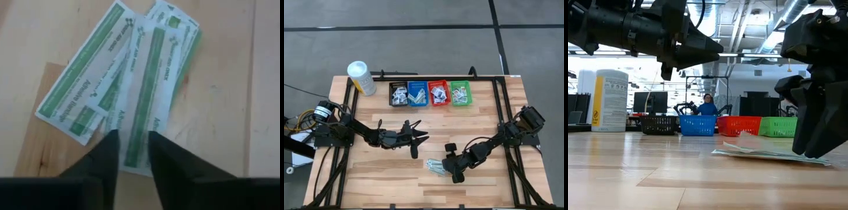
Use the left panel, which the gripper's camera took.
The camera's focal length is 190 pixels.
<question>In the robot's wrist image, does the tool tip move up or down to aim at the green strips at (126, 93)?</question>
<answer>Up.</answer>
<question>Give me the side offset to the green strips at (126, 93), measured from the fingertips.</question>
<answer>0.5 cm left, approximately.</answer>
